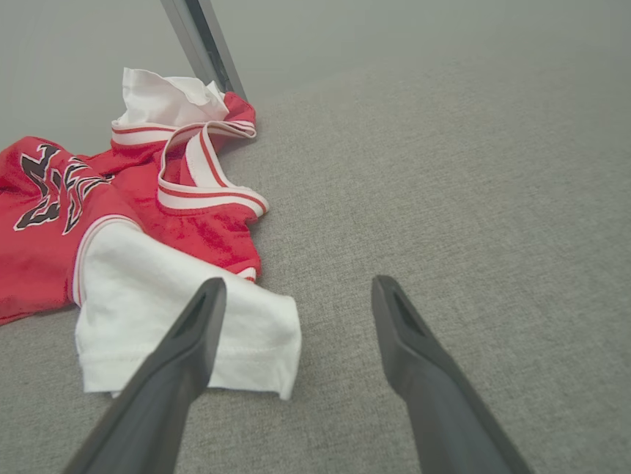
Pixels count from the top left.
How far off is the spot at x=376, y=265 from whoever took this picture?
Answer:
Maybe 0.173 metres.
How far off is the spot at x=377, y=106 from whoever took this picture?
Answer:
Maybe 0.294 metres.
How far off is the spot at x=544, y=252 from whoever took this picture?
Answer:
Maybe 0.162 metres.
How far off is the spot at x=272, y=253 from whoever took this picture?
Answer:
Maybe 0.192 metres.
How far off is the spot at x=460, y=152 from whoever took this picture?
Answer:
Maybe 0.223 metres.
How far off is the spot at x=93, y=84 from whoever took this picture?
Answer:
Maybe 0.616 metres.
